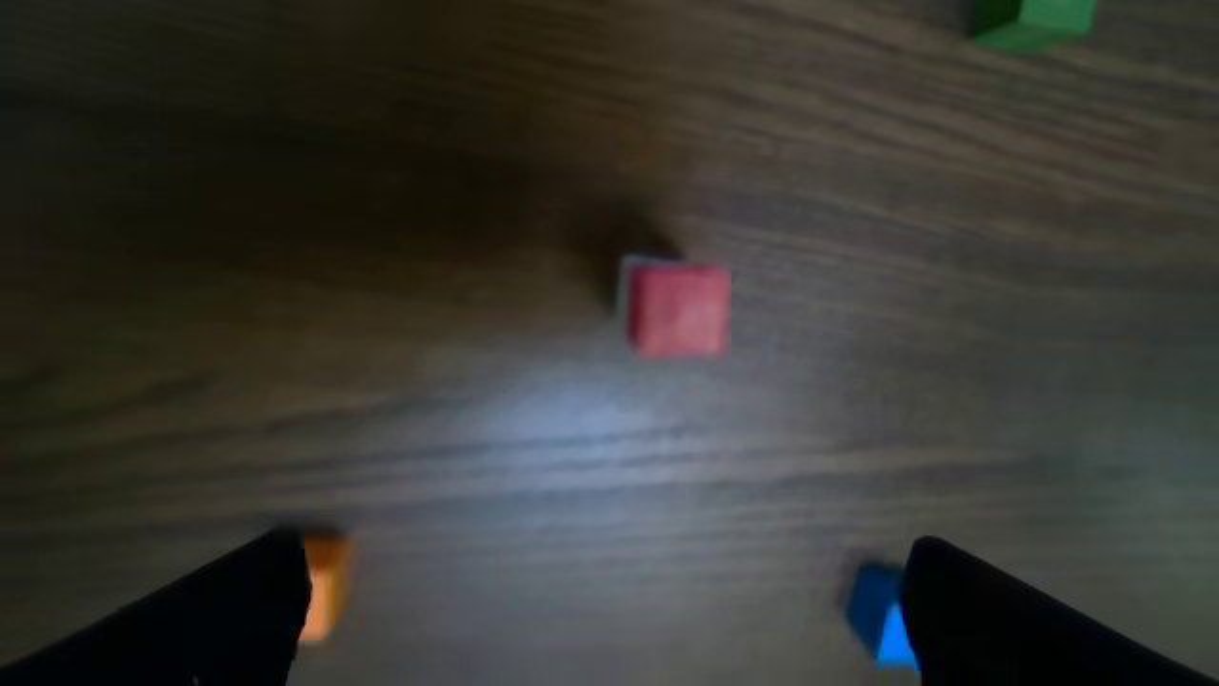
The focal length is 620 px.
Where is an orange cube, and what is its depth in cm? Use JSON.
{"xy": [326, 584], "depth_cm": 21.7}
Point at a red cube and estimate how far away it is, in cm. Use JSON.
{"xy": [679, 311], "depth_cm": 17.6}
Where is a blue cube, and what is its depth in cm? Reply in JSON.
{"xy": [877, 614], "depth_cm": 24.9}
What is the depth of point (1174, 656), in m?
0.296
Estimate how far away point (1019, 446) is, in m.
0.264
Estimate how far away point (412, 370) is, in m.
0.226
